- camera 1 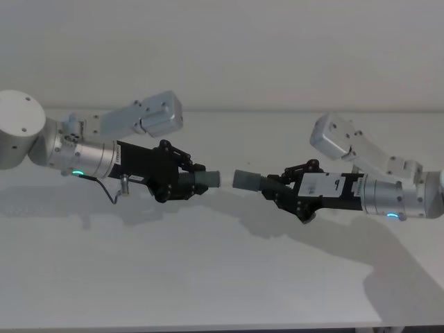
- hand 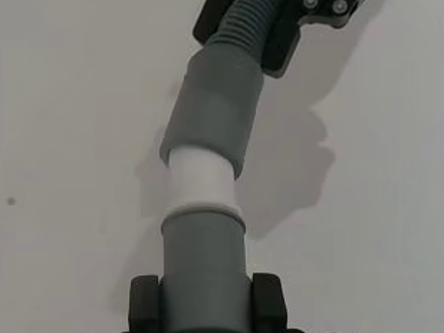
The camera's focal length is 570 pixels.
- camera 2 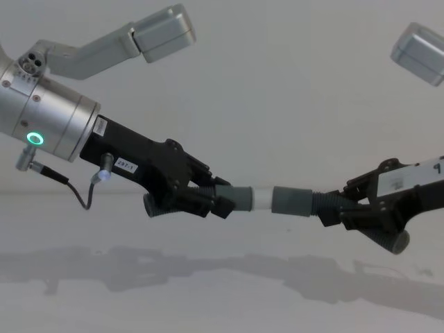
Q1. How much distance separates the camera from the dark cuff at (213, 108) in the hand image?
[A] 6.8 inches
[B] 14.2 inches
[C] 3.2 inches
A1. A

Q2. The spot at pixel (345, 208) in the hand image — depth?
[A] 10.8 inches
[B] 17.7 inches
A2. A

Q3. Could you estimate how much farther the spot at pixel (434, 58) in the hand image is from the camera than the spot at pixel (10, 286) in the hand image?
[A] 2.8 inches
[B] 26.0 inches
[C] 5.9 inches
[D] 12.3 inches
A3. A

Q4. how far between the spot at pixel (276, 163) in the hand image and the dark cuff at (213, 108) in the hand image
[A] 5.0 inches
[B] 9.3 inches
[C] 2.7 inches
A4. A

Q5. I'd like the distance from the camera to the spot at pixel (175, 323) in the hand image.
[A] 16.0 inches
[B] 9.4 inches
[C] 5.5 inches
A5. C

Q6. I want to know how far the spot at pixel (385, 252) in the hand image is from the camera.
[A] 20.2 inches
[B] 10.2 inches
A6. B

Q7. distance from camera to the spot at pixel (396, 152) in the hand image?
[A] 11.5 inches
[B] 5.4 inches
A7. A

